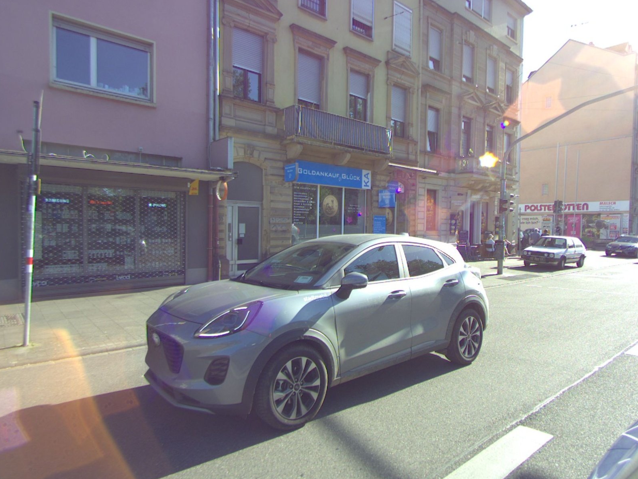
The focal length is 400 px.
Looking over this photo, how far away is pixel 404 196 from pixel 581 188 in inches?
1484

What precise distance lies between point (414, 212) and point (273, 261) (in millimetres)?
13562

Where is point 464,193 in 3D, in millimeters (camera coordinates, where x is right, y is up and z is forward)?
(6842, 2099, 18823)

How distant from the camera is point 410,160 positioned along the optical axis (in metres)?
16.9

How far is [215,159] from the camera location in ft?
36.3

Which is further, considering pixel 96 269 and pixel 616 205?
pixel 616 205

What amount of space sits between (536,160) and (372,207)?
1647 inches

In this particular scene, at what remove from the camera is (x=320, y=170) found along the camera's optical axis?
1384 centimetres

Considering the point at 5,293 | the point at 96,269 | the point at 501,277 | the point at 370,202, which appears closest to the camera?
the point at 5,293

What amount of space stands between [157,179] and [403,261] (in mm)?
7720

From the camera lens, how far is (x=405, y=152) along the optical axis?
55.2 feet

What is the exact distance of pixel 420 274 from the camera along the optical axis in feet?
14.2

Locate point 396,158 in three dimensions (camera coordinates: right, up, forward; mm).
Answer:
(3170, 3203, 16370)

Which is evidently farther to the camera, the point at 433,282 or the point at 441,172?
the point at 441,172

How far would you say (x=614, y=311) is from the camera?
7916mm

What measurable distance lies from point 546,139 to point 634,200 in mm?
11479

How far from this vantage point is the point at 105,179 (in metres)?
9.24

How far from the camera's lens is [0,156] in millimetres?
7579

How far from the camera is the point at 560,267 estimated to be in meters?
17.5

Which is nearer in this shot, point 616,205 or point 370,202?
point 370,202

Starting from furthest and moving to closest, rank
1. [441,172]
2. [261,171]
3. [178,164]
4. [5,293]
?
[441,172], [261,171], [178,164], [5,293]

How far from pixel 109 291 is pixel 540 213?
50339 mm

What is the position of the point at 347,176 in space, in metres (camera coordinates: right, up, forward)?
(1.06, 2.25, 14.71)
